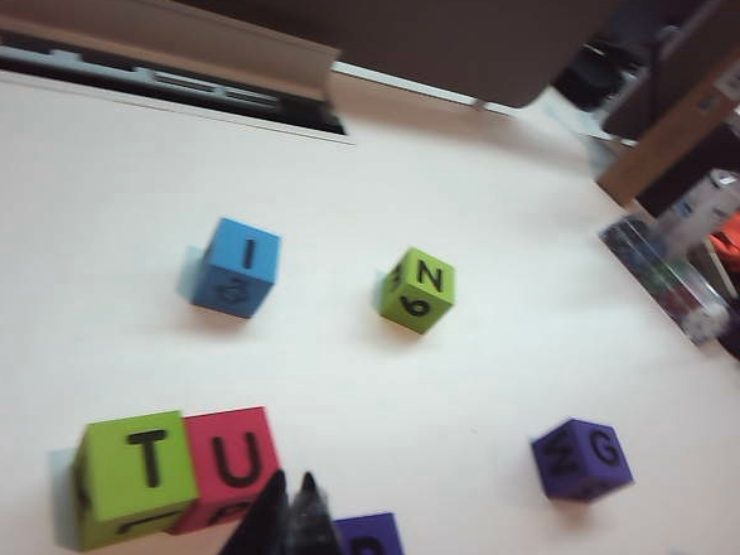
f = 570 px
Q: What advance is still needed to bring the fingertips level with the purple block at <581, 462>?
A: Approximately 26 cm.
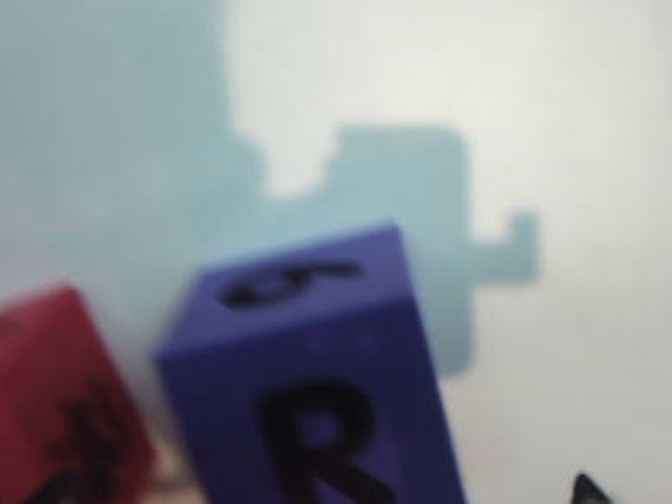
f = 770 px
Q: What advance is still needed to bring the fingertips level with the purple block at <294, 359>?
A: Approximately 5 cm.
